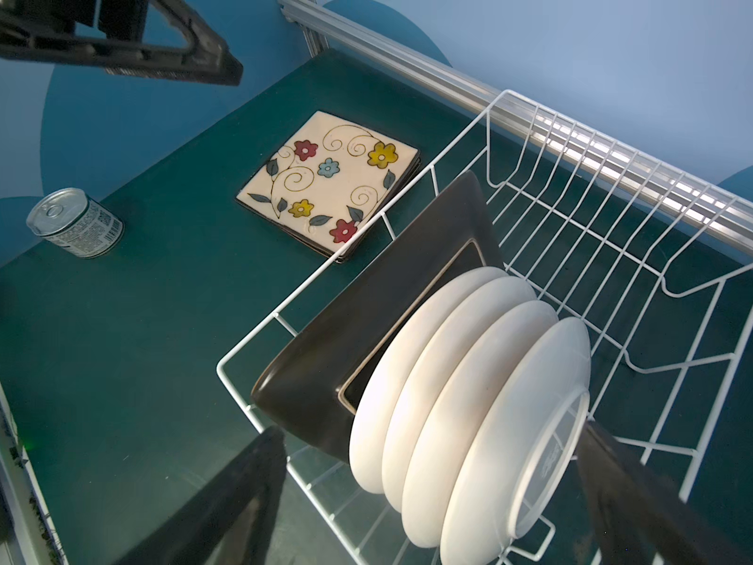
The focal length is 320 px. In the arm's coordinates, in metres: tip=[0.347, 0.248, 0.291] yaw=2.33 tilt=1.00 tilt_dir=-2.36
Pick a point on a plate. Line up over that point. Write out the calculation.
Plate: pixel (483, 371)
Going straight down, the gripper lands at: (428, 447)
Offset right in the image ≈ 0.034 m
Offset up in the image ≈ 0.038 m
Image right, in the arm's axes = (cos(yaw), sin(yaw)) = (cos(2.33), sin(2.33)) = (-0.688, 0.725)
Image up, in the arm's axes = (-sin(yaw), cos(yaw)) = (-0.725, -0.688)
Move = offset right × image right + offset up × image up = 0.034 × (-0.688, 0.725) + 0.038 × (-0.725, -0.688) = (-0.051, -0.001) m
Goal = tip + move = (0.347, 0.248) + (-0.051, -0.001) = (0.296, 0.247) m
Distance to move = √((-0.051)² + (-0.001)²) = 0.051 m
Lined up before the move (within 0.02 m)? 0.051 ≥ 0.02, so no
